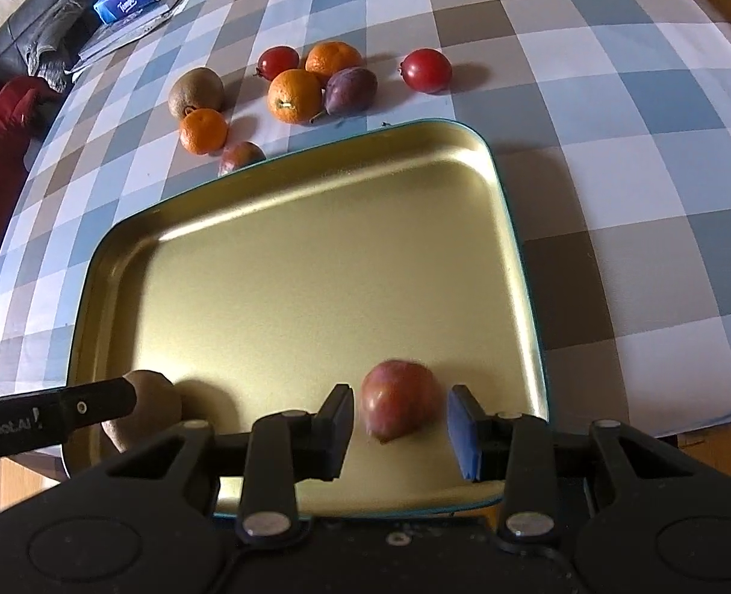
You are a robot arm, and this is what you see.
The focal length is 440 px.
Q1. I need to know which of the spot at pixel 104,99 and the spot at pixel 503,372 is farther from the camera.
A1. The spot at pixel 104,99

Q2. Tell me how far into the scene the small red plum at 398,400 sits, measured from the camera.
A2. Roughly 20.0 cm

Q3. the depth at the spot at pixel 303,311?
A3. Roughly 26.3 cm

